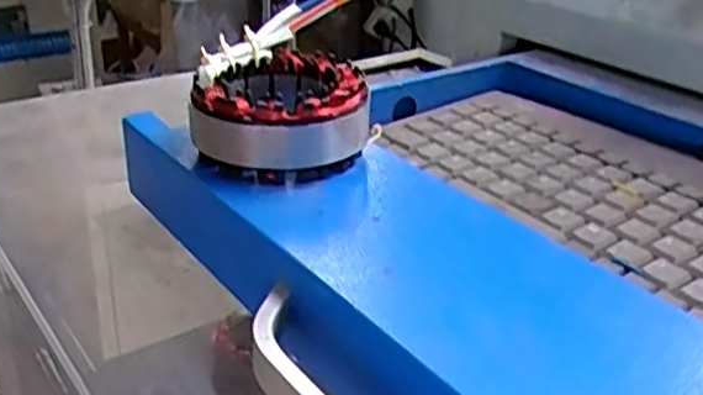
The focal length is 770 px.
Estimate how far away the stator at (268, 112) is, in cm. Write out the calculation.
Endpoints: (188, 112), (369, 112)
Actual size ~ 8.7 cm
Size in the image = 369 - 188 = 181 px
Depth = focal length * actual size / size in the image = 770 * 8.7 / 181 = 37.0 cm
